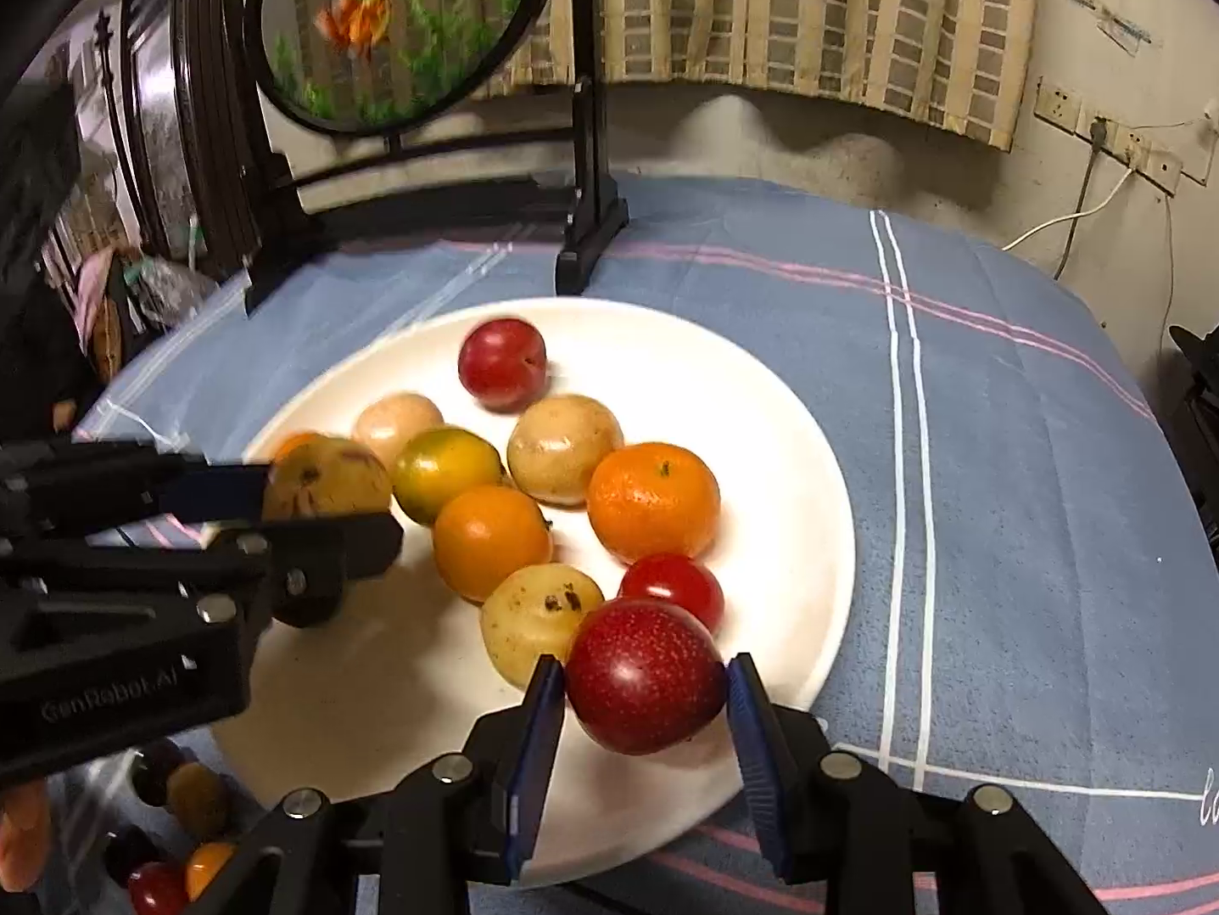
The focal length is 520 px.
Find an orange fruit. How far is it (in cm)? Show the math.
Position in the image: (652, 493)
Edge pixels: (587, 506), (720, 495)
Span in the image = sqrt((720 - 587)**2 + (506 - 495)**2) = 133 px
Real span ~ 4.3 cm
Distance = focal length * real span / span in the image = 520 * 4.3 / 133 = 16.8 cm
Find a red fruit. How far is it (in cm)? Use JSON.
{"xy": [643, 670], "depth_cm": 10.5}
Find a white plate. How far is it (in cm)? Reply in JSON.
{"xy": [365, 696], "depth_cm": 15.5}
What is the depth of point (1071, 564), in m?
0.17
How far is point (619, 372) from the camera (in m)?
0.23
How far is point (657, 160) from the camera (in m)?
0.82
